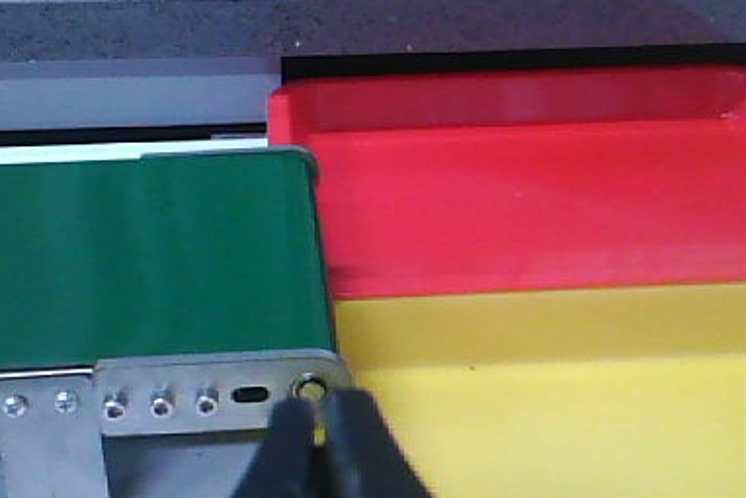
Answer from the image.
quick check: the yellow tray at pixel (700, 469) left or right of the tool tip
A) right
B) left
A
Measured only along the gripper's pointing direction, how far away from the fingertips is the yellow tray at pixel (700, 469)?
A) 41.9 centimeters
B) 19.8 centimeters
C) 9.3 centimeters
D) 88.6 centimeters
B
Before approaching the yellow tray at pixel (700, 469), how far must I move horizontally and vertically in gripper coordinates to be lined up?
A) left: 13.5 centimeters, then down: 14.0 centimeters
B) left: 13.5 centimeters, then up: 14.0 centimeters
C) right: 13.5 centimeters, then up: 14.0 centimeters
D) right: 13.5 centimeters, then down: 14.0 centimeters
D
